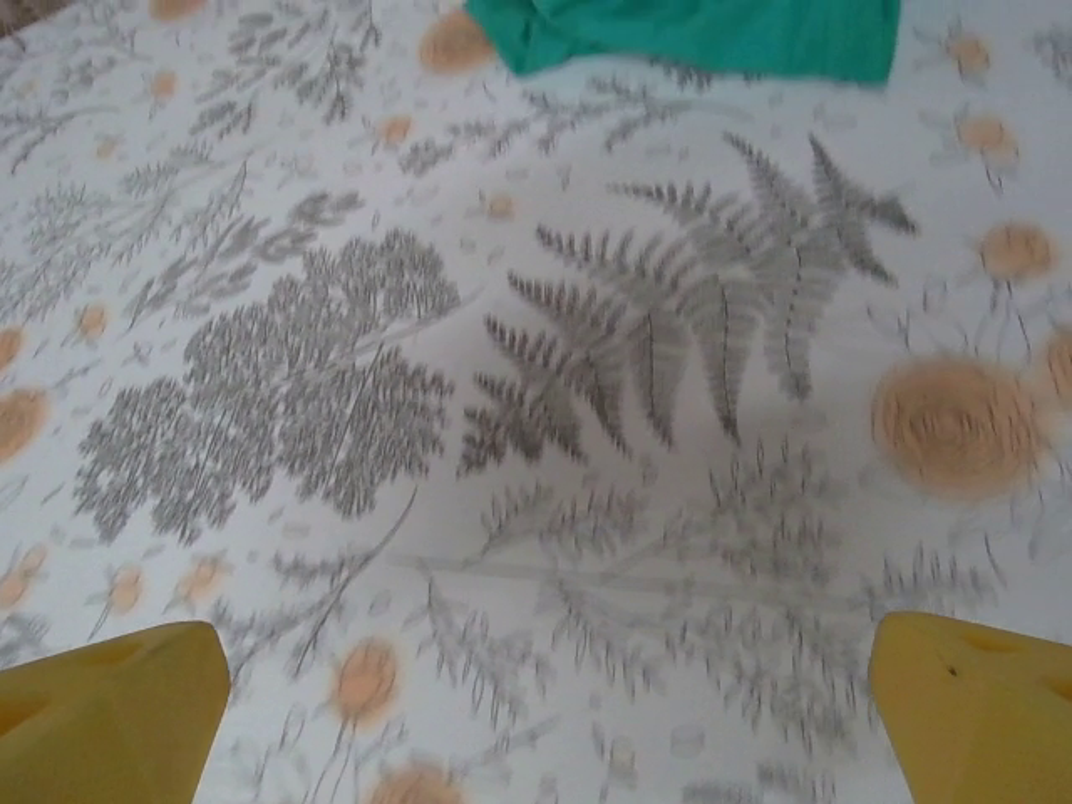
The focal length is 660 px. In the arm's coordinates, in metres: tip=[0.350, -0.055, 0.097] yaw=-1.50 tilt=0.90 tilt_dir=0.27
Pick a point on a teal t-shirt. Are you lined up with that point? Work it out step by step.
Teal t-shirt: pixel (840, 41)
Going straight down, the gripper lands at: (625, 673)
Offset right in the picture ≈ 0.087 m
Offset up in the picture ≈ 0.190 m
Picture right, in the arm's axes = (cos(yaw), sin(yaw)) = (cos(-1.50), sin(-1.50)) = (0.071, -0.997)
Picture up, in the arm's axes = (-sin(yaw), cos(yaw)) = (0.997, 0.071)
Move = offset right × picture right + offset up × picture up = 0.087 × (0.071, -0.997) + 0.190 × (0.997, 0.071) = (0.196, -0.073) m
New position = tip + move = (0.350, -0.055) + (0.196, -0.073) = (0.546, -0.128) m
Length of the move = √(0.196² + (-0.073)²) = 0.209 m
Lined up (within 0.02 m)? 0.209 ≥ 0.02, so no
